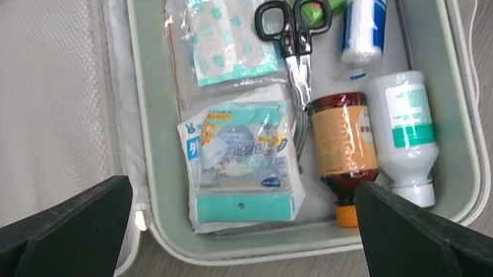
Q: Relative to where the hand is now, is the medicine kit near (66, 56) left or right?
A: Left.
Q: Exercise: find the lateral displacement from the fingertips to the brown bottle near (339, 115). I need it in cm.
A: 7.1 cm to the right.
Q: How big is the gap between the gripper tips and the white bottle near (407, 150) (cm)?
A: 17.3 cm.
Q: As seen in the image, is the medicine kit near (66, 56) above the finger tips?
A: Yes.
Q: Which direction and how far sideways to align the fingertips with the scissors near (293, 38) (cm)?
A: 4.0 cm to the right.
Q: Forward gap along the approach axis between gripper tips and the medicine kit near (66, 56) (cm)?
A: 14.5 cm.
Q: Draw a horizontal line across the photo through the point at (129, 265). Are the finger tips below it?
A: No.
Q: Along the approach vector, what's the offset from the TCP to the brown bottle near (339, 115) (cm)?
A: 11.5 cm.
